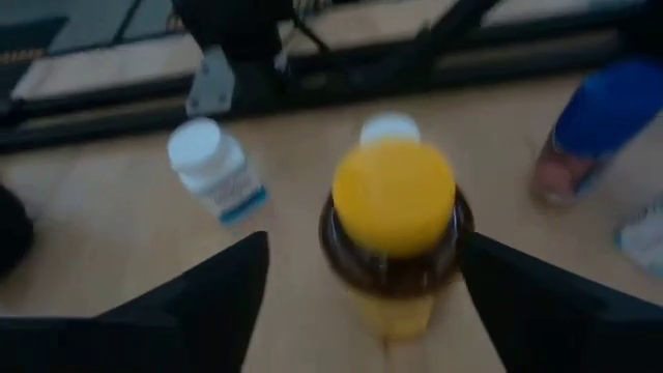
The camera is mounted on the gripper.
Which direction, left or right, would the small white bottle near (218,175) need to go to end up on the other side of the yellow cap near (395,184) as seen by the camera?
Answer:
Right
If the image were mirrored left-to-right, which side would the small white bottle near (218,175) be on relative to the yellow cap near (395,184), left or right?
Answer:
Right
